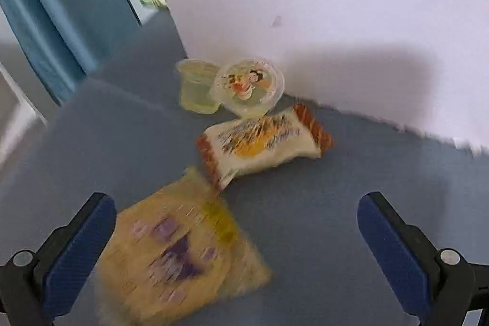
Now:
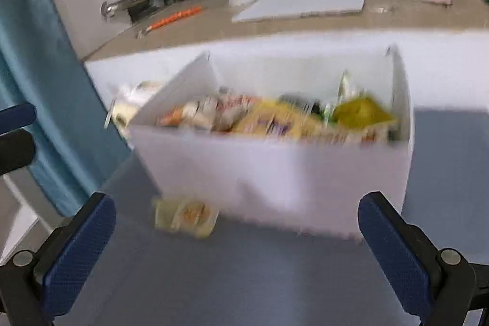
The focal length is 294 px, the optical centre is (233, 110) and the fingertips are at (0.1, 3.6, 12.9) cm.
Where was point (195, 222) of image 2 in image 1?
[247, 96]
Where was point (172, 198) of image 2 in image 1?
[206, 60]
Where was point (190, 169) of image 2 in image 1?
[237, 8]
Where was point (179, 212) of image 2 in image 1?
[219, 82]
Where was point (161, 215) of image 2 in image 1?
[190, 88]
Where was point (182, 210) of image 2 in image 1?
[225, 78]
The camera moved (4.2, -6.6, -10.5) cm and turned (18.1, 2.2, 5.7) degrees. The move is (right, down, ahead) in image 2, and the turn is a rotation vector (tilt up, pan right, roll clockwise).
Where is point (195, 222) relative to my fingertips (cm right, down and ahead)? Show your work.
In image 1: (247, 96)
Lens distortion: small
Without the rotation = (247, 96) rotated by (-18.1, -2.2, -5.7) degrees = (239, 190)
Shift in x = 239 - 195 = 44 px
Pixels from centre = 239 - 233 = 6 px
Depth = (focal length * move right - pixels from centre * move ahead) / shift = (294 * 4.2 - 6 * (-10.5)) / 44 = (1234.8 - (-63)) / 44 = 1297.8 / 44 = 29.5 cm
Right of the camera ≈ -4.0 cm
Down from the camera ≈ 11.9 cm
Offset = (right, down, depth) - fingertips = (-4.0, 11.9, 29.5) - (0.1, 3.6, 12.9) = (-4.1, 8.3, 16.6) cm
Is that point where the fingertips would close? no
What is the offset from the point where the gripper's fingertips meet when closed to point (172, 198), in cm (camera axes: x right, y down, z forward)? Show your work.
In image 1: (206, 60)
Lens distortion: too large to triangulate
Estimated depth ≈ 33.9 cm
Right of the camera ≈ -7.4 cm
Down from the camera ≈ 10.5 cm
Offset = (right, down, depth) - fingertips = (-7.4, 10.5, 33.9) - (0.1, 3.6, 12.9) = (-7.5, 6.9, 21.0) cm
Is that point where the fingertips would close? no
